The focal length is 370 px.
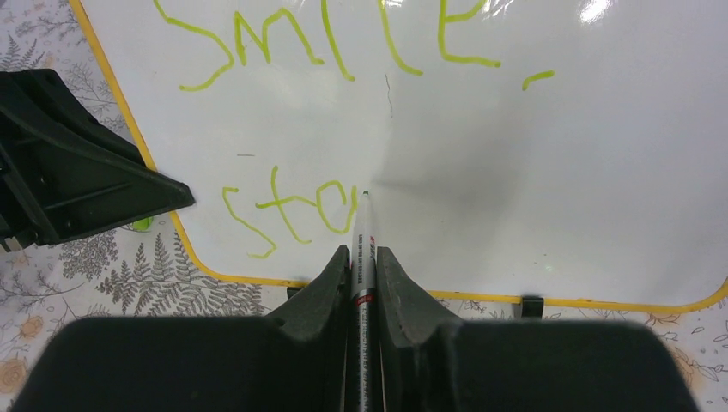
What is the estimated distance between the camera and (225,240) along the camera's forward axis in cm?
26.5

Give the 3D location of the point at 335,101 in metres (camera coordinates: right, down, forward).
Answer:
(-0.017, -0.057, 0.194)

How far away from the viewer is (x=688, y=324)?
0.25 meters

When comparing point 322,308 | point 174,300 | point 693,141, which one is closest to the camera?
point 322,308

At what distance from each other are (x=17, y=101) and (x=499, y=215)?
28.3cm

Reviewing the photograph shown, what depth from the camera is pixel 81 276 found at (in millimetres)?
330

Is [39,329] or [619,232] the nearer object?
[619,232]

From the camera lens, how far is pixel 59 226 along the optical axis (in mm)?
225

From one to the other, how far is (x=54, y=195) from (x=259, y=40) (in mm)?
164

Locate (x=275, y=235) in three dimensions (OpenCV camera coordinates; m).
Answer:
(-0.063, 0.017, 0.255)

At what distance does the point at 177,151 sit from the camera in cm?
22.8

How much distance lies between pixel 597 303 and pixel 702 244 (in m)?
0.07

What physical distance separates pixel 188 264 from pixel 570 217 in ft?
0.97

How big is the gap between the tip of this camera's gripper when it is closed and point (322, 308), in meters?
0.07

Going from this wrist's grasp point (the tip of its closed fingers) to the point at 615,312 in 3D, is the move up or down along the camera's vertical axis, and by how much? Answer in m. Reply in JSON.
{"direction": "down", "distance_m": 0.054}

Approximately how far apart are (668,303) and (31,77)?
1.397 ft

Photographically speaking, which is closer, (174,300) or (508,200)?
(508,200)

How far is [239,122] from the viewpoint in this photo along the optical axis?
209 mm

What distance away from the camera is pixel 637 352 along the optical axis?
0.03m

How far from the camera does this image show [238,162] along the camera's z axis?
22.5 cm

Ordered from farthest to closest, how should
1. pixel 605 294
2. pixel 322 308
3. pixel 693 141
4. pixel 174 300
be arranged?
pixel 174 300
pixel 605 294
pixel 693 141
pixel 322 308

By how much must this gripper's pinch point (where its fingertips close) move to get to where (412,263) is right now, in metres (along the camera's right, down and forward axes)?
(0.030, 0.017, 0.097)

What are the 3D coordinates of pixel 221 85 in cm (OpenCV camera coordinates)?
(-7.9, -6.7, 19.8)

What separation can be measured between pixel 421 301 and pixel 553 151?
0.14 metres

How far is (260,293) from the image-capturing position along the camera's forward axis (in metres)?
0.30

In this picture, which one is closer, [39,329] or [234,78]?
[234,78]

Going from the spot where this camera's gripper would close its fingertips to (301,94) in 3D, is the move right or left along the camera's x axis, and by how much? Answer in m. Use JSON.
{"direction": "left", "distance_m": 0.034}
